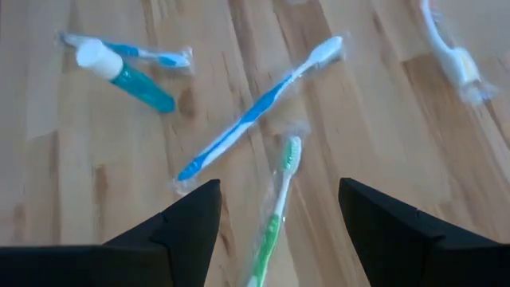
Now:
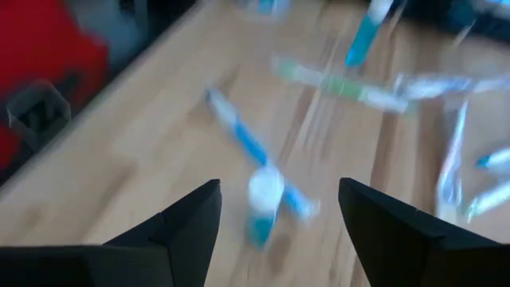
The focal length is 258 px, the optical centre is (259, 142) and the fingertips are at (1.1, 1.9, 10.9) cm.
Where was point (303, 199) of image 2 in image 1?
[174, 55]
